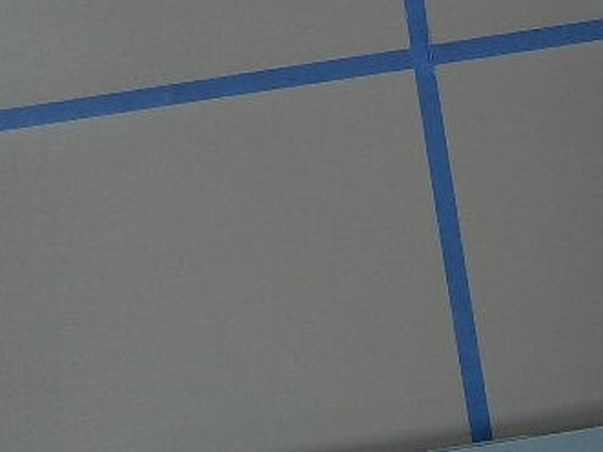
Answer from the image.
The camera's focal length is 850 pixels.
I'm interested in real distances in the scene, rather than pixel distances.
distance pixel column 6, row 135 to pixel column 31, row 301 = 8.1 cm.
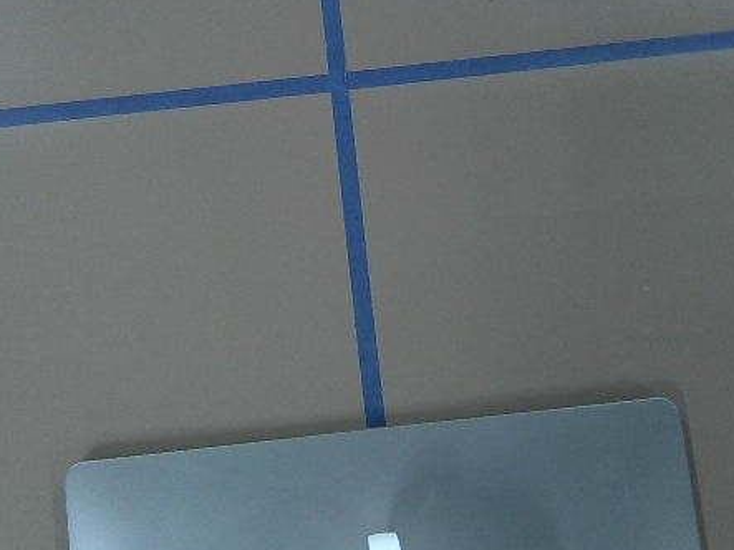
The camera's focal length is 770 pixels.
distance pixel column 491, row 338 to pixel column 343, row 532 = 12.3 cm.
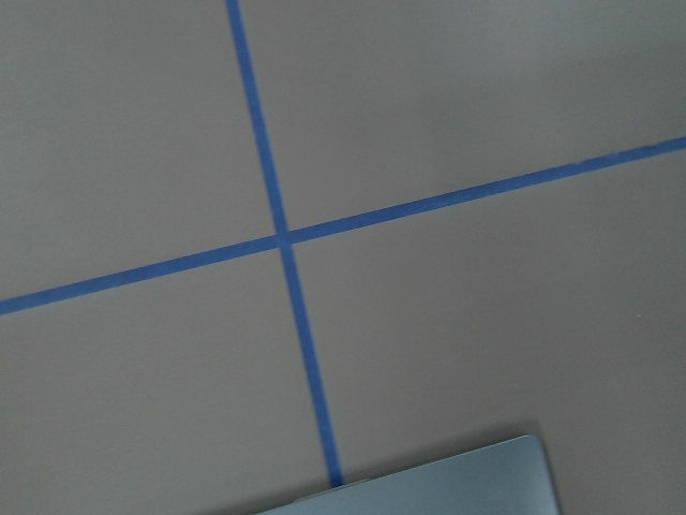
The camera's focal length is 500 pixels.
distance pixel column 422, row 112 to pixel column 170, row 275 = 23.0 cm.
